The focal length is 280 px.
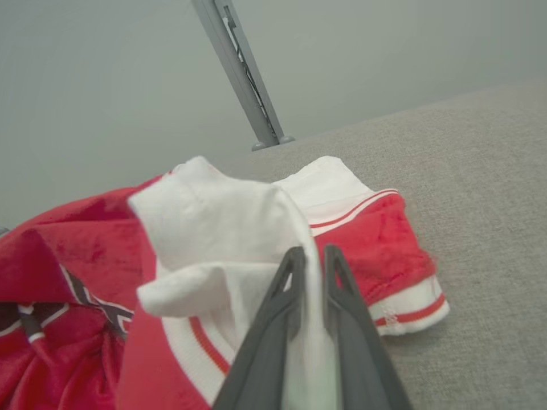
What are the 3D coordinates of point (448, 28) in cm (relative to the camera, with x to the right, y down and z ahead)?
(31.5, -32.2, 49.4)

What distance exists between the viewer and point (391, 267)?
0.357ft

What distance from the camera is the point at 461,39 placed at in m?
0.500

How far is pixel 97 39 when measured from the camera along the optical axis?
61.9 cm

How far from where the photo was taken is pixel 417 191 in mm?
192

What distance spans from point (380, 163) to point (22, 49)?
79.4cm

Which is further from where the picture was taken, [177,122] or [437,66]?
[177,122]

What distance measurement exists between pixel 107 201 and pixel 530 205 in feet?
0.801

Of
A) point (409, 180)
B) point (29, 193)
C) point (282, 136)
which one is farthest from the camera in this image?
point (29, 193)

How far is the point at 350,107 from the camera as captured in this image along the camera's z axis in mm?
621

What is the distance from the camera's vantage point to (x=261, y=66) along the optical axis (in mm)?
601

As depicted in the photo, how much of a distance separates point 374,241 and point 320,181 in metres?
0.123

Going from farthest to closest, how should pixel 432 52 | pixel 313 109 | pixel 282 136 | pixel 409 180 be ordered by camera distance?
pixel 282 136, pixel 313 109, pixel 432 52, pixel 409 180

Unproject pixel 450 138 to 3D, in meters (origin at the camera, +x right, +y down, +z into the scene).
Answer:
(0.153, -0.059, 0.232)

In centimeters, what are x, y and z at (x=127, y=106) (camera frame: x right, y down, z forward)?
(-33.1, -22.5, 70.2)

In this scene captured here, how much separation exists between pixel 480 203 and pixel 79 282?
24.3 cm

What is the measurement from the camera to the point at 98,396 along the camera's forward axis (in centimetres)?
14.8

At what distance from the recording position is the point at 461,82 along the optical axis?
544mm

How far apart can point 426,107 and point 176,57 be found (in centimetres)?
52.0

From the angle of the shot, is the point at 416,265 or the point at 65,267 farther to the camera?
the point at 65,267

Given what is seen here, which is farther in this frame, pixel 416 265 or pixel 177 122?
pixel 177 122

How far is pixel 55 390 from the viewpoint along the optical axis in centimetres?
14.6

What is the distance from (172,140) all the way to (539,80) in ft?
2.333
